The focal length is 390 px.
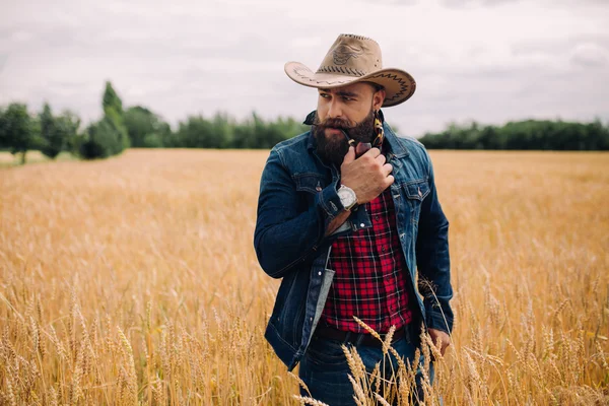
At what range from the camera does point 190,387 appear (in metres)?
1.92

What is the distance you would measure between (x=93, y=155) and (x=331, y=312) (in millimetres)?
37200

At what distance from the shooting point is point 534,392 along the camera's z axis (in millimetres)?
1948

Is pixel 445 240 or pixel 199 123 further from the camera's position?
pixel 199 123

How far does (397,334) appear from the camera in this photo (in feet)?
6.07

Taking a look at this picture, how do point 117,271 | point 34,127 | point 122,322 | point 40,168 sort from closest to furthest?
point 122,322 < point 117,271 < point 40,168 < point 34,127

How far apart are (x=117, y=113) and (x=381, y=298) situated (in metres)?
72.5

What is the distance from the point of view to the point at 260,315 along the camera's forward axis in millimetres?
2951

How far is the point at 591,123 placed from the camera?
1999 inches

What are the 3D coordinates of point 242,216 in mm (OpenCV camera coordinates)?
(-1097, 241, 6891)

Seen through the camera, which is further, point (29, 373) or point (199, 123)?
point (199, 123)

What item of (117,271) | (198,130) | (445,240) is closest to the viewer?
(445,240)

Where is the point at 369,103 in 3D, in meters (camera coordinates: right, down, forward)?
(0.30, -0.46, 1.81)

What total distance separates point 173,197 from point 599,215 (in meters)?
8.68

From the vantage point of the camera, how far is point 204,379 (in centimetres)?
185

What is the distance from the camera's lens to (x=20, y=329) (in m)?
2.24

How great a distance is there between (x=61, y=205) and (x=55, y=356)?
589 cm

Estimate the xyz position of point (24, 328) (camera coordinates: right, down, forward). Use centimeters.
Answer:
(-150, 67, 211)

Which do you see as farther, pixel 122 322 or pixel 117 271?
pixel 117 271

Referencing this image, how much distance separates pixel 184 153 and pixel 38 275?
129 ft

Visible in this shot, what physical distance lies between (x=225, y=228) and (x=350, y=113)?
14.0 feet

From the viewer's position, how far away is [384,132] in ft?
6.51

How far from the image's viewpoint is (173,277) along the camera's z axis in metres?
3.88
